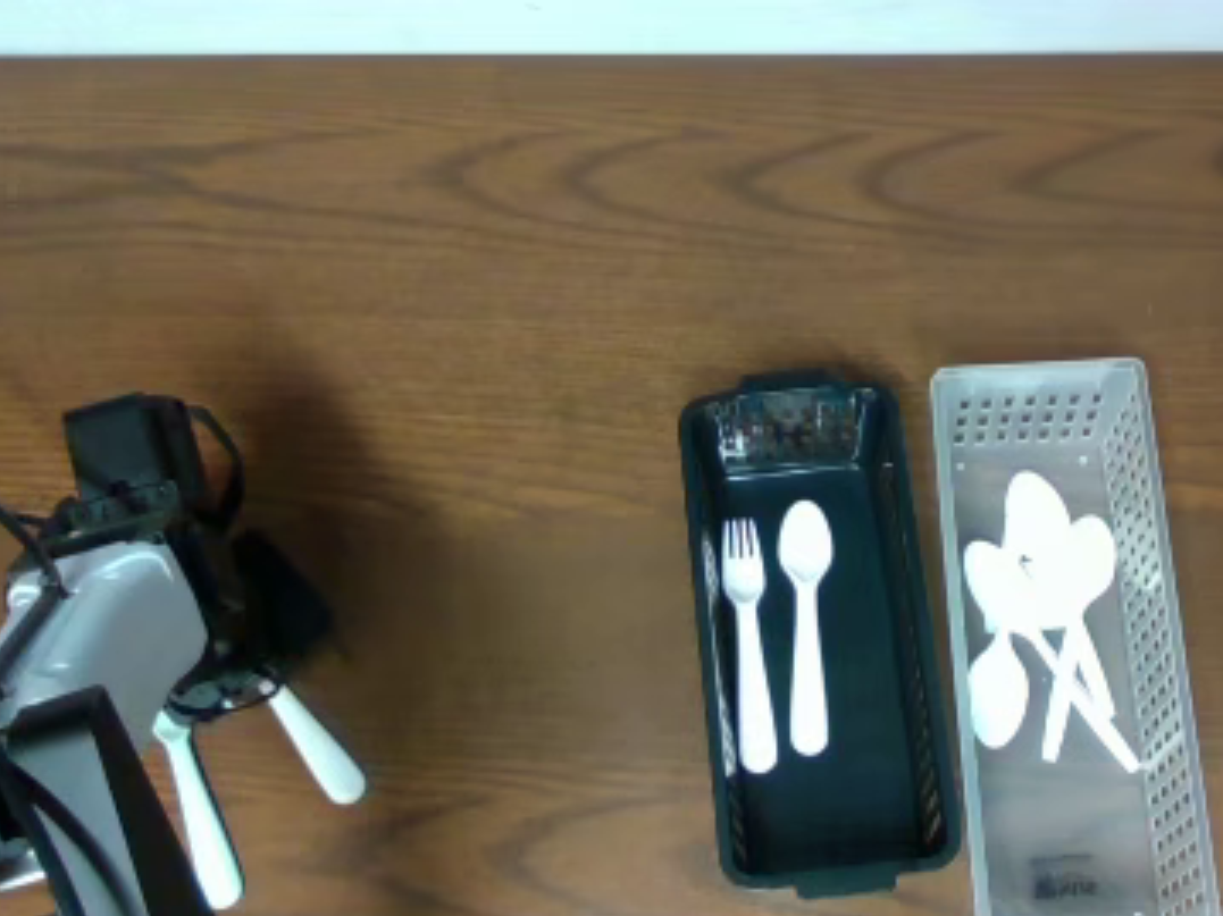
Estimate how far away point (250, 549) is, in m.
0.853
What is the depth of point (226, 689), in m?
0.843
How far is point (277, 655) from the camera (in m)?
0.847
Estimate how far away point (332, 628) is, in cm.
87.2
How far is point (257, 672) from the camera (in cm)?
84.5
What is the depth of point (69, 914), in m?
0.464
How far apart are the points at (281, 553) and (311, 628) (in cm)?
4.5
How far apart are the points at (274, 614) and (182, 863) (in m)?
0.340
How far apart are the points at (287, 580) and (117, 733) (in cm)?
37.6
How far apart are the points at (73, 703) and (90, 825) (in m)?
0.040
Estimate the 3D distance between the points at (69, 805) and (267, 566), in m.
0.401
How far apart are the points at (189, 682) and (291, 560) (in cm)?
8.5
